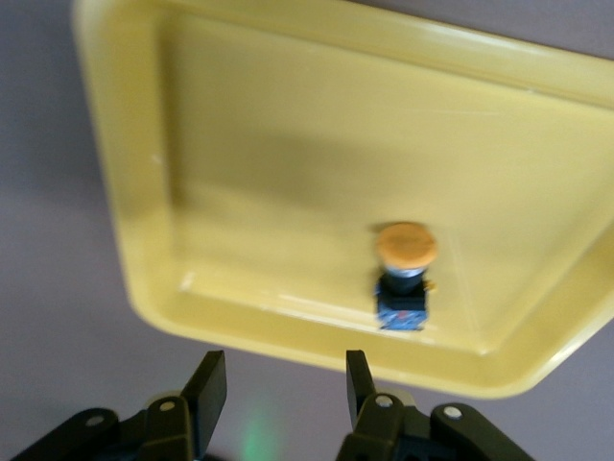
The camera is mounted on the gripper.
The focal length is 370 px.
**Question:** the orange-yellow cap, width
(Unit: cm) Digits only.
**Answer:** 4

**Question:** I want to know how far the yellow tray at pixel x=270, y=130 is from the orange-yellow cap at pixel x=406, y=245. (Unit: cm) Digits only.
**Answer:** 11

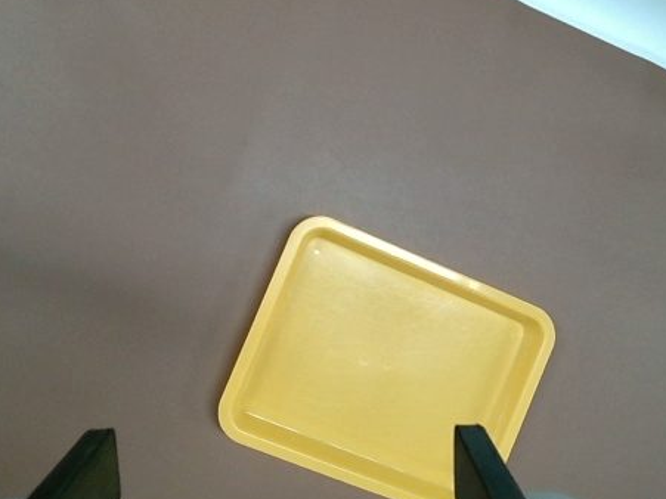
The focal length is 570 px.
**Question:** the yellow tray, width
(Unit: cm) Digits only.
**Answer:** 33

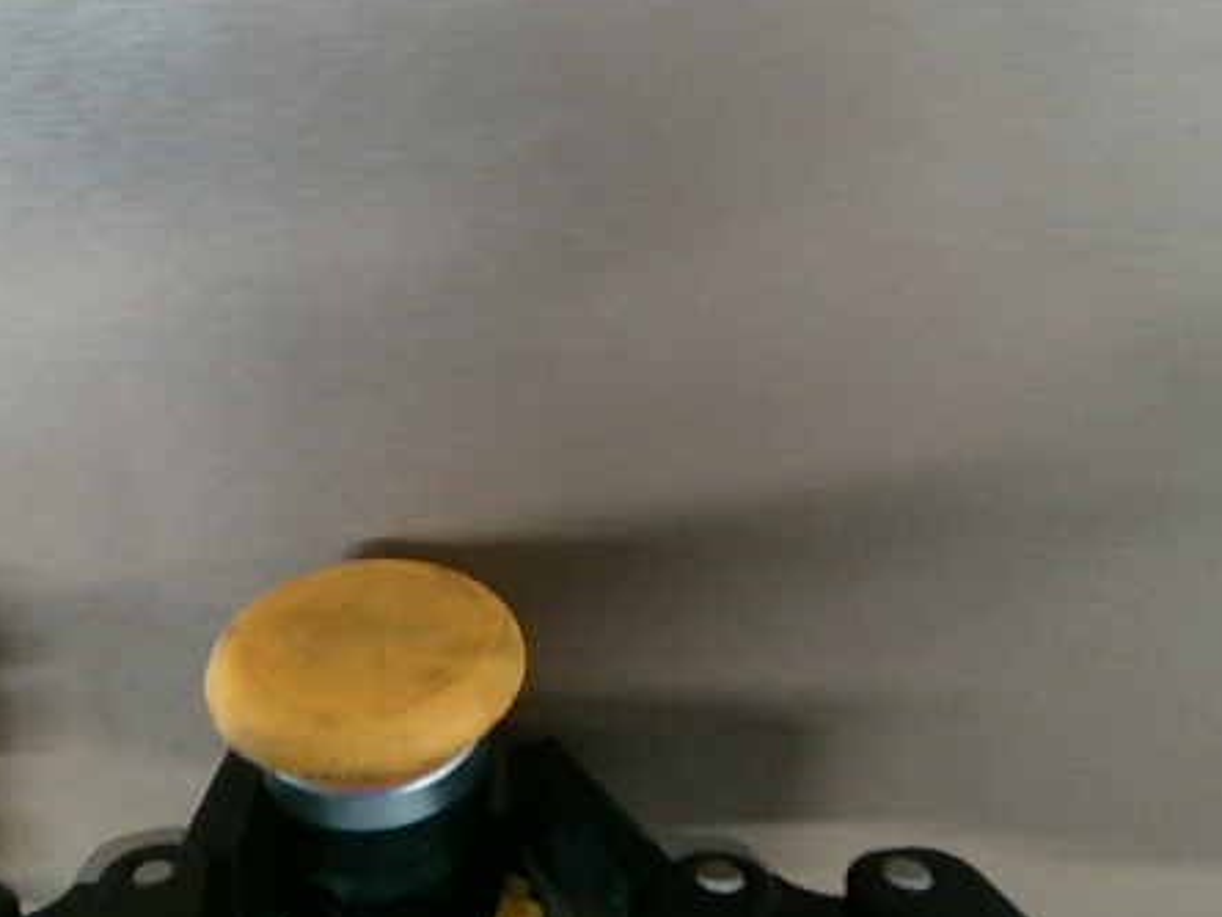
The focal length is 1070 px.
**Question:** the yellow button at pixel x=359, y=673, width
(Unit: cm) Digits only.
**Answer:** 4

